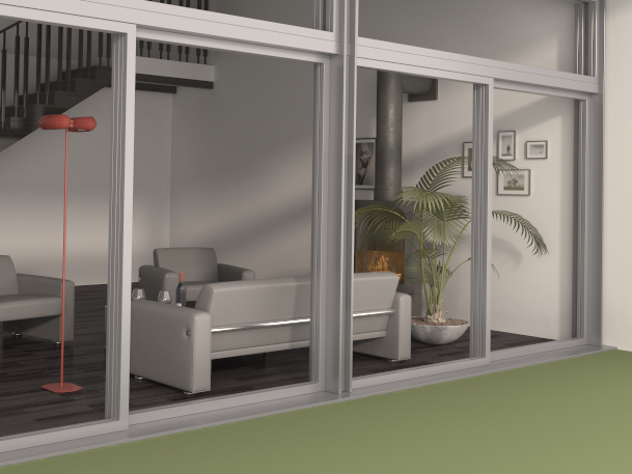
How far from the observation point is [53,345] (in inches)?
300

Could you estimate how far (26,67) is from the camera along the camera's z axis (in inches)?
413

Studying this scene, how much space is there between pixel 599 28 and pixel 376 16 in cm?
280

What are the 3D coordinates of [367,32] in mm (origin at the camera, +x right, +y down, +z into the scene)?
(584, -2294, 10238)

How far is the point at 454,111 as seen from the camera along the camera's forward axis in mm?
9396

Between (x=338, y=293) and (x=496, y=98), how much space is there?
3.82m

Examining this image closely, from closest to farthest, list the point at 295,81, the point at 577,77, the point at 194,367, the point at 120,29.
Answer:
the point at 120,29 → the point at 194,367 → the point at 577,77 → the point at 295,81

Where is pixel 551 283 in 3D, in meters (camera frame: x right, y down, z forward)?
(2.16, 0.42, 8.65)

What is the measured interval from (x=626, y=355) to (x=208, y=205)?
247 inches

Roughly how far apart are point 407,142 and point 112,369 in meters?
5.56

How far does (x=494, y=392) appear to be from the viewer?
6.31 metres

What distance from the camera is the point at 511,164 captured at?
8.92 m

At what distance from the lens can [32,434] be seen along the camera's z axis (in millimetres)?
4646

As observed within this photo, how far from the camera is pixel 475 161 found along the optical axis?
7172 millimetres

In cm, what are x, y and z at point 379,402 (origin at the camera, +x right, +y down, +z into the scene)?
(39, 104, 590)

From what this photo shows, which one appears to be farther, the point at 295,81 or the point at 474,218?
the point at 295,81

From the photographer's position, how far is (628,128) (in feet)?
26.4

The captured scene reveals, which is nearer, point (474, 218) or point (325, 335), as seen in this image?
point (325, 335)

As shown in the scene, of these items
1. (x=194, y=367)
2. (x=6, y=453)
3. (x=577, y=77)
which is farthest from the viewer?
(x=577, y=77)

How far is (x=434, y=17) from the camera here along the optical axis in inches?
376

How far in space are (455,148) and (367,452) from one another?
515cm

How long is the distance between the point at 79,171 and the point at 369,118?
13.9 feet

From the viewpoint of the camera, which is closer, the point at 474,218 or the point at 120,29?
the point at 120,29
